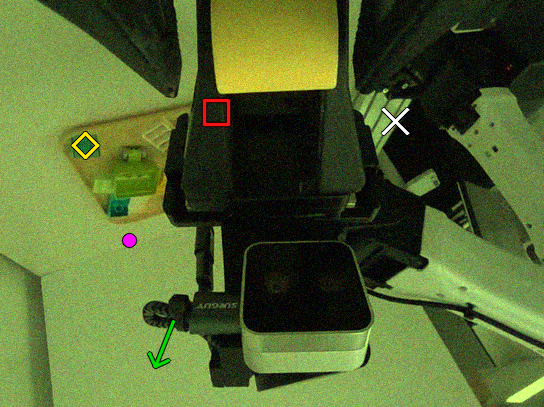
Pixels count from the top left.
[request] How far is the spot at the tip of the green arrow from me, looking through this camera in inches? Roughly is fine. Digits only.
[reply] 26
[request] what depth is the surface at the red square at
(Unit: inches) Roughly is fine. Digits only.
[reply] 4
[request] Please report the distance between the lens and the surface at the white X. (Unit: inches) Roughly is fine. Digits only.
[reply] 26
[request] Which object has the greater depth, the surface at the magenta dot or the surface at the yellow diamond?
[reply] surface at the magenta dot
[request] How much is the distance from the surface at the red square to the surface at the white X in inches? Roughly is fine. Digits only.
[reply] 25
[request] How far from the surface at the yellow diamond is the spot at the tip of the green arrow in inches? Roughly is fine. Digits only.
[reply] 18
